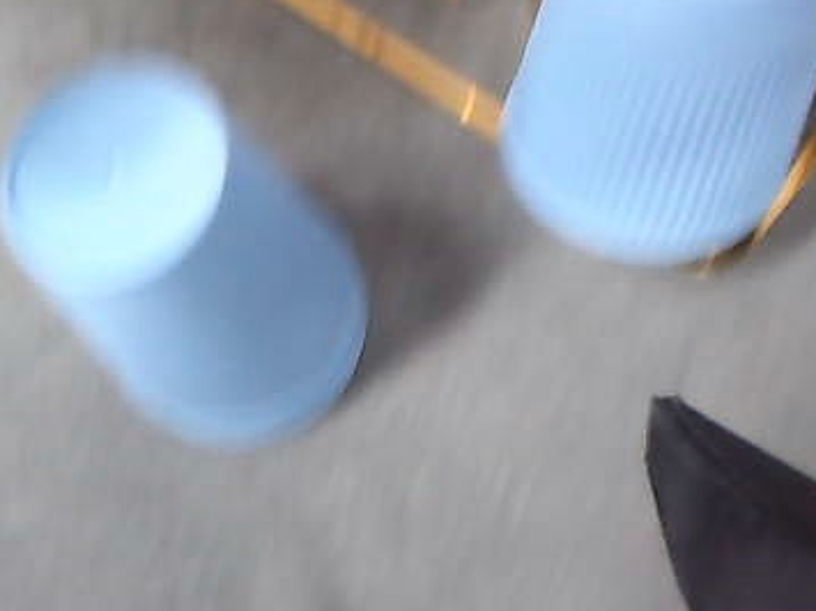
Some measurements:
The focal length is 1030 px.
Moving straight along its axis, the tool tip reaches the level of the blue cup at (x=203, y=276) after 10.9 centimetres.
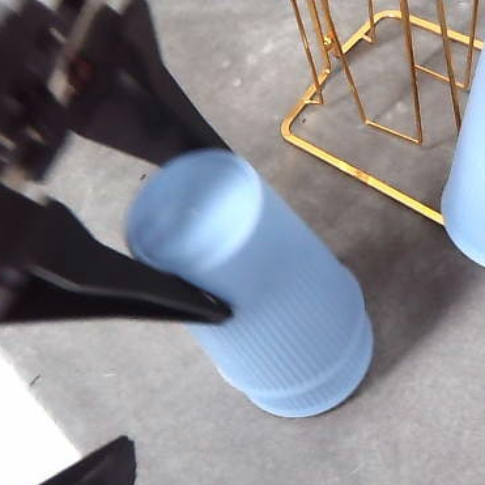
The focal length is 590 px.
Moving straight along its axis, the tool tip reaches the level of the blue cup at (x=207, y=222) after 10.5 centimetres.
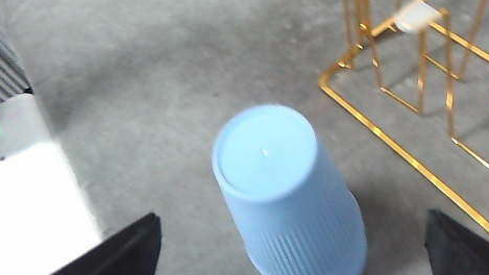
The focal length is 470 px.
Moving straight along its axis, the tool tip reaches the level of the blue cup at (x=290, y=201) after 10.4 centimetres.
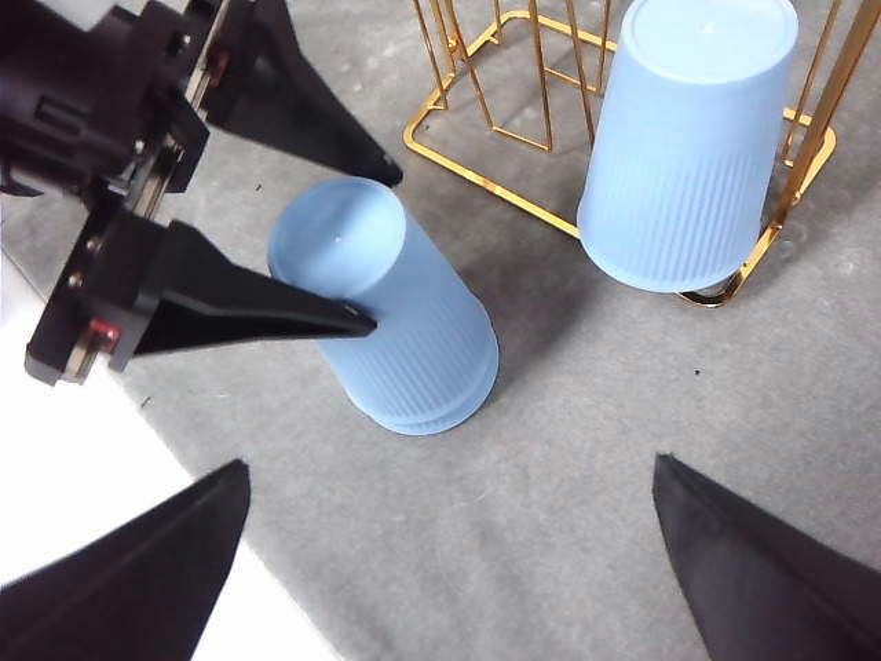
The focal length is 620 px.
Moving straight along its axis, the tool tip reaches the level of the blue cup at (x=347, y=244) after 11.5 centimetres.
